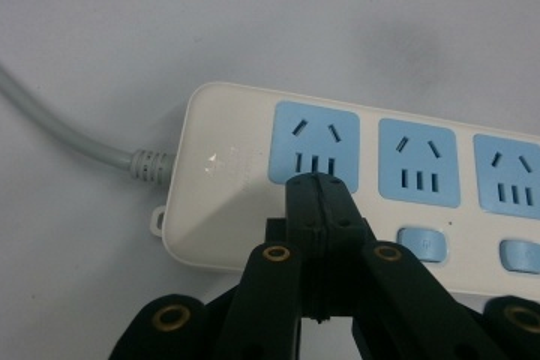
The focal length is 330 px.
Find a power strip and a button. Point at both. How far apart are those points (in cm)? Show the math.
Power strip: pixel (464, 189), depth ≈ 12.9 cm
Button: pixel (524, 254), depth ≈ 12.4 cm
Offset in the image plane ≈ 3.2 cm
Depth offset = 12.9 − 12.4 = 0.5 cm
Distance = √(offset in the image plane² + depth offset²) = √(3.2² + 0.5²) = 3.2 cm
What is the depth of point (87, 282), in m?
0.126
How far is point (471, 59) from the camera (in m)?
0.189
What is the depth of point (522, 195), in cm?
13.3
